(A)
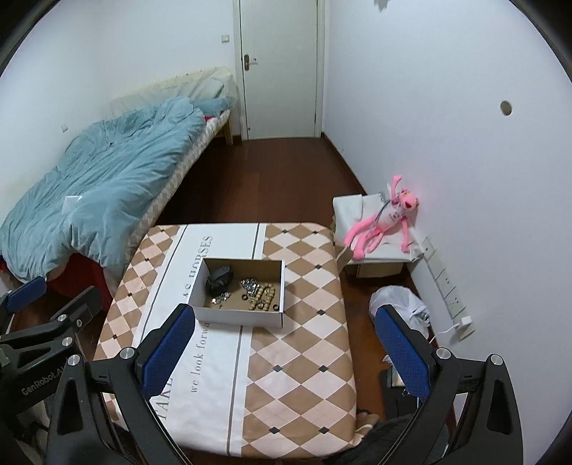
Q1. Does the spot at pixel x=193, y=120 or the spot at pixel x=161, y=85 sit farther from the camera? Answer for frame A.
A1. The spot at pixel x=161, y=85 sits farther back.

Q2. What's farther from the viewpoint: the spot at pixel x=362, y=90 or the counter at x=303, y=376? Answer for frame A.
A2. That's the spot at pixel x=362, y=90.

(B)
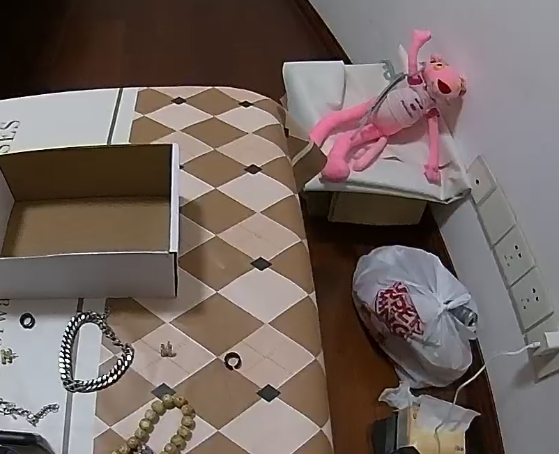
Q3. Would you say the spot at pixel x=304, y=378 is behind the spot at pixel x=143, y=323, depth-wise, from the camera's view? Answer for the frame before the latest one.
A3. No

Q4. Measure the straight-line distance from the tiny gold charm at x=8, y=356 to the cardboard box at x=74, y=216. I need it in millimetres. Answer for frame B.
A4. Straight line: 151 millimeters.

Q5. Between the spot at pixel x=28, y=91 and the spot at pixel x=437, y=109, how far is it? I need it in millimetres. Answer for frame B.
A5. The distance is about 1182 millimeters.

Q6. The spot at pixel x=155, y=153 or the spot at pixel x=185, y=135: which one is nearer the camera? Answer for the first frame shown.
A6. The spot at pixel x=155, y=153 is the nearer one.

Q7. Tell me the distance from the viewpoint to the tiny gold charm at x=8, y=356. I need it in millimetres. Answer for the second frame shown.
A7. It's roughly 291 millimeters from the lens.

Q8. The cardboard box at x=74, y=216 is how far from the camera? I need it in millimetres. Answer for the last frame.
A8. 385 millimeters from the camera.

